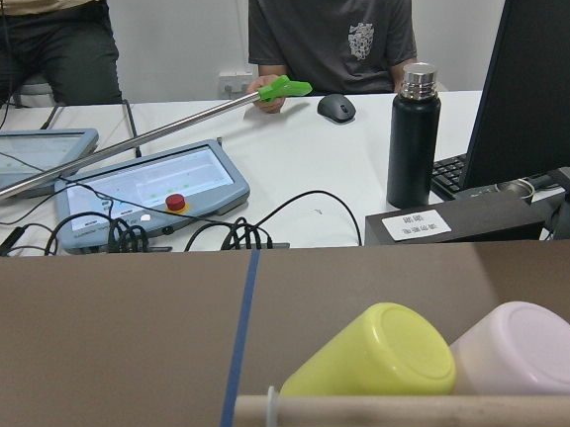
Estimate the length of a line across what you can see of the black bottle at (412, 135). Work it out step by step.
Actual size ≈ 6.6 cm
Opposite edges: (391, 134), (435, 137)
Size in pixels = √((435 - 391)² + (137 - 134)²) = 44 px
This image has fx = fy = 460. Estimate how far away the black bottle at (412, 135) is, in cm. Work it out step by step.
Distance from the camera = focal length × actual size / size in pixels = 460 × 6.6 / 44 = 69.0 cm
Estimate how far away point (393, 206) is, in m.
0.759
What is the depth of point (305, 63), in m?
1.320
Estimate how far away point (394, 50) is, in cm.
130.0
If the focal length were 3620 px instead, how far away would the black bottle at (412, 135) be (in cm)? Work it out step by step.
Distance from the camera = focal length × actual size / size in pixels = 3620 × 6.6 / 44 = 543.0 cm
